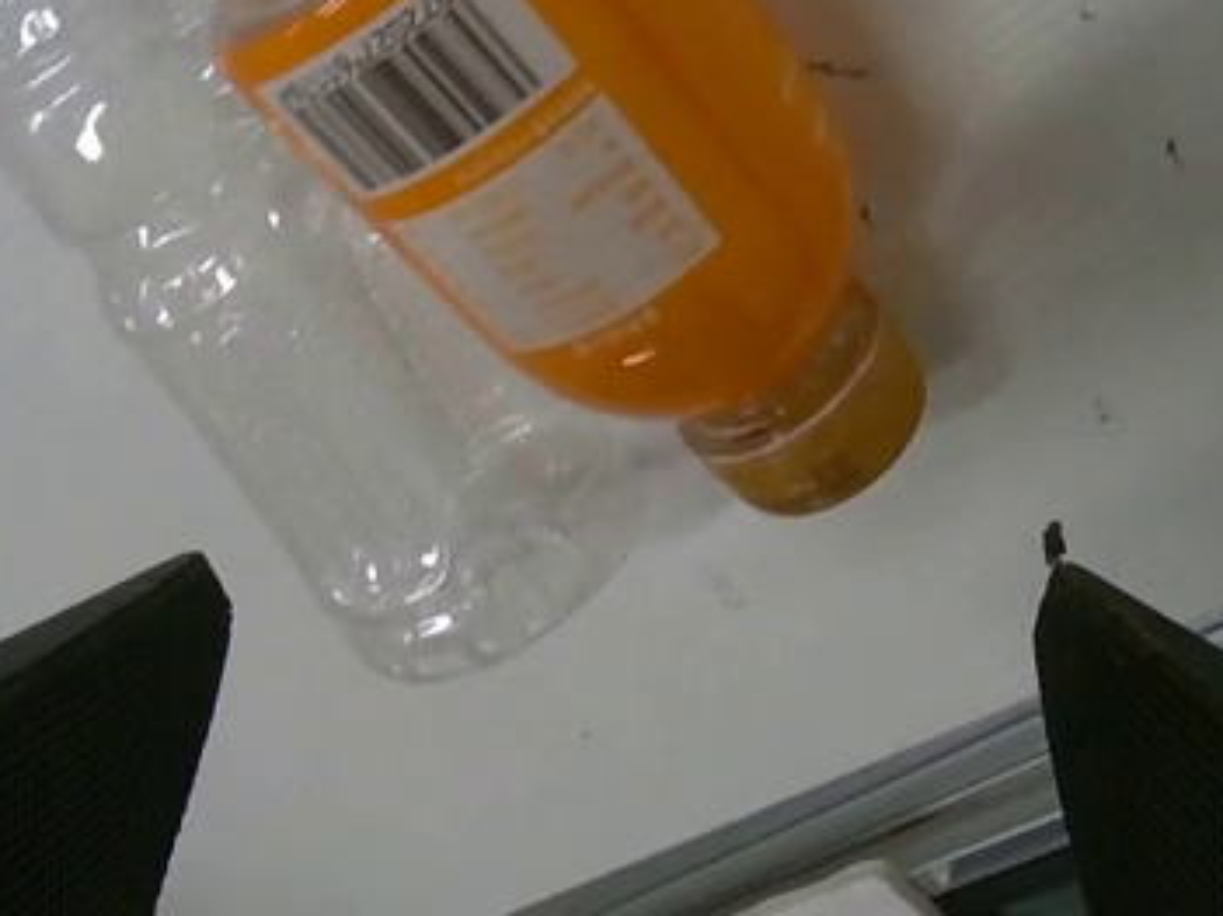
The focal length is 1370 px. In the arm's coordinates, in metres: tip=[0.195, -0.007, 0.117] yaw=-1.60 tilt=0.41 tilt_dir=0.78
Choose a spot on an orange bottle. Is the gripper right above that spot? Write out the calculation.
Orange bottle: pixel (500, 33)
Where the gripper would land: (762, 333)
Offset right in the image ≈ -0.028 m
Offset up in the image ≈ 0.046 m
Image right, in the arm's axes = (cos(yaw), sin(yaw)) = (cos(-1.60), sin(-1.60)) = (-0.029, -1.000)
Image up, in the arm's axes = (-sin(yaw), cos(yaw)) = (1.000, -0.029)
Move = offset right × image right + offset up × image up = -0.028 × (-0.029, -1.000) + 0.046 × (1.000, -0.029) = (0.047, 0.027) m
Target = tip + move = (0.195, -0.007) + (0.047, 0.027) = (0.242, 0.020) m
Distance to move = √(0.047² + 0.027²) = 0.054 m
Lined up (within 0.02 m)? 0.054 ≥ 0.02, so no
